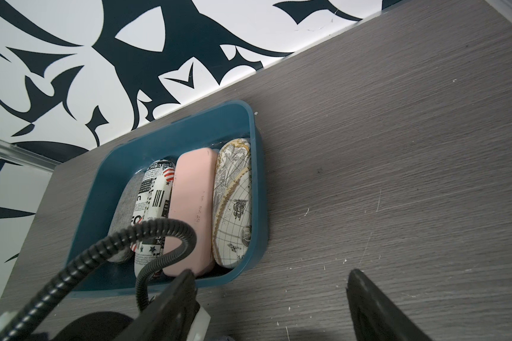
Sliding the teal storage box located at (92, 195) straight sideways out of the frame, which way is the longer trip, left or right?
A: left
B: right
B

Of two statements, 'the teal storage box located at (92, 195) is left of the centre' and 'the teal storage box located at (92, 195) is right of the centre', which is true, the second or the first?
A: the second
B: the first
B

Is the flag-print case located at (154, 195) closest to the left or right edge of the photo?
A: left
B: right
A

